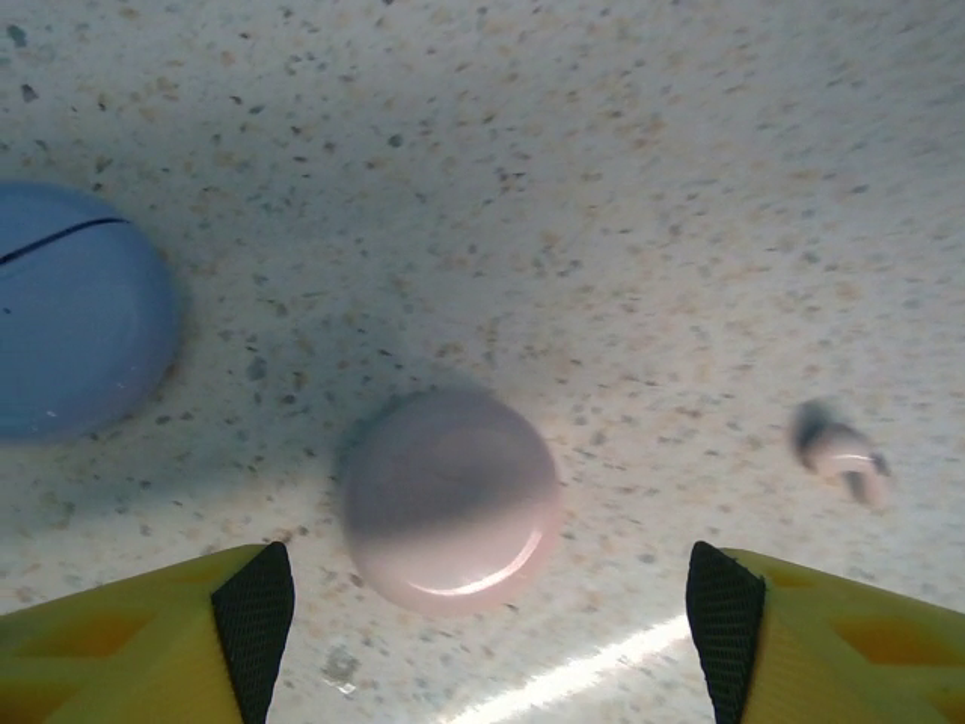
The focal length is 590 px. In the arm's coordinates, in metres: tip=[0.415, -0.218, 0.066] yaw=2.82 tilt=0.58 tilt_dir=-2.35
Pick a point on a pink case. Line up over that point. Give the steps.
Pink case: pixel (450, 500)
Going straight down, the gripper lands at: (448, 529)
Offset right in the picture ≈ 0.000 m
Offset up in the picture ≈ 0.006 m
Picture right, in the arm's axes = (cos(yaw), sin(yaw)) = (cos(2.82), sin(2.82)) = (-0.949, 0.316)
Picture up, in the arm's axes = (-sin(yaw), cos(yaw)) = (-0.316, -0.949)
Move = offset right × picture right + offset up × picture up = 0.000 × (-0.949, 0.316) + 0.006 × (-0.316, -0.949) = (-0.002, -0.006) m
Target = tip + move = (0.415, -0.218) + (-0.002, -0.006) = (0.413, -0.224) m
Distance to move = √((-0.002)² + (-0.006)²) = 0.006 m
Lined up before the move (within 0.02 m)? 0.006 < 0.02, so yes
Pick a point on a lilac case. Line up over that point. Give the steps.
Lilac case: pixel (68, 309)
Going straight down, the gripper lands at: (448, 529)
Offset right in the picture ≈ -0.071 m
Offset up in the picture ≈ 0.044 m
Picture right, in the arm's axes = (cos(yaw), sin(yaw)) = (cos(2.82), sin(2.82)) = (-0.949, 0.316)
Picture up, in the arm's axes = (-sin(yaw), cos(yaw)) = (-0.316, -0.949)
Move = offset right × picture right + offset up × picture up = -0.071 × (-0.949, 0.316) + 0.044 × (-0.316, -0.949) = (0.053, -0.064) m
Target = tip + move = (0.415, -0.218) + (0.053, -0.064) = (0.468, -0.282) m
Distance to move = √(0.053² + (-0.064)²) = 0.083 m
Lined up before the move (within 0.02 m)? 0.083 ≥ 0.02, so no
